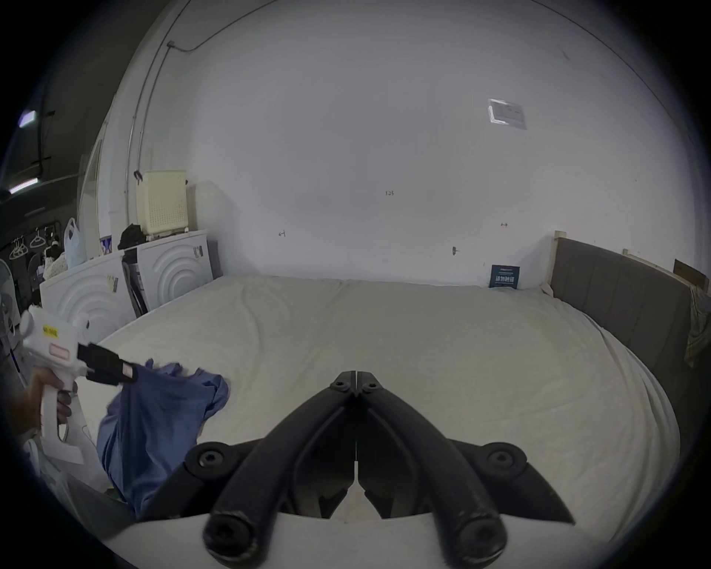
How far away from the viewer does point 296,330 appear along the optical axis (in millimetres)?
628

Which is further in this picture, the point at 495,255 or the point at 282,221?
the point at 282,221

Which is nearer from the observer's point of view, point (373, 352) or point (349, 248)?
point (373, 352)

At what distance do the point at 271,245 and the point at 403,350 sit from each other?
1065mm

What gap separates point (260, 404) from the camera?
1.158 ft

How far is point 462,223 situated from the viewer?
0.945 meters

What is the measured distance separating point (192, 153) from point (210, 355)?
177.1 centimetres

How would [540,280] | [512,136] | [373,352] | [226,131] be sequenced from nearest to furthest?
1. [373,352]
2. [512,136]
3. [540,280]
4. [226,131]

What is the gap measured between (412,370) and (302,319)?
0.402 metres

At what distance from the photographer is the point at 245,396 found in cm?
36.5

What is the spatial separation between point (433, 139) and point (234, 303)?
122.3cm

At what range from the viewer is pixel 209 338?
22.01 inches

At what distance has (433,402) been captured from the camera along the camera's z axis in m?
0.356

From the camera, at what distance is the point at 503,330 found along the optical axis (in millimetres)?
557

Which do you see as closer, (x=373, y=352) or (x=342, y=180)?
(x=373, y=352)

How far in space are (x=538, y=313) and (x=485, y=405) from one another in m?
0.561

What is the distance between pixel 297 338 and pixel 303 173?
926 millimetres

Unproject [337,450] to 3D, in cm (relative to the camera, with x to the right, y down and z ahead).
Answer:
(-0.8, 7.2, 7.3)

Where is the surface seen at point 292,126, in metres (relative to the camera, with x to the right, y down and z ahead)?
(-0.372, -0.936, 0.976)

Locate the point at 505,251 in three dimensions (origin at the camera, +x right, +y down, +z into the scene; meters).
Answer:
(0.795, -0.176, 0.923)

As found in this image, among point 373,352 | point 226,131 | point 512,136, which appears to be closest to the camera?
point 373,352

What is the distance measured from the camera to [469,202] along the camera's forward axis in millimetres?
905

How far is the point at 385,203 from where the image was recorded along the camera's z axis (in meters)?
1.013
